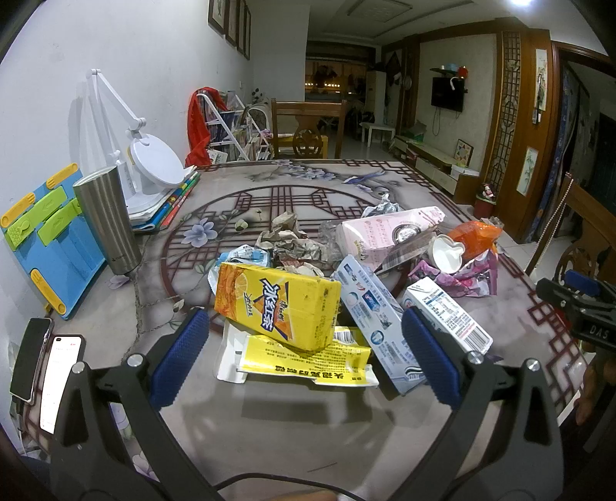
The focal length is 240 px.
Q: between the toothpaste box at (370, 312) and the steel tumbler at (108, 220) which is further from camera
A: the steel tumbler
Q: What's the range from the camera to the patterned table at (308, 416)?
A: 0.170 m
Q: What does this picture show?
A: A robot or hand-held gripper faces a patterned table piled with empty cartons, wrappers and other packaging, with a living area in the background.
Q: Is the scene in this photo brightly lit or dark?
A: Brightly lit
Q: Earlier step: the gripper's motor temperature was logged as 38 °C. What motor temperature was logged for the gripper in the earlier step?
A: 38 °C
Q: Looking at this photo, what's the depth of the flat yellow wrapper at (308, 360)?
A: 0.184 m
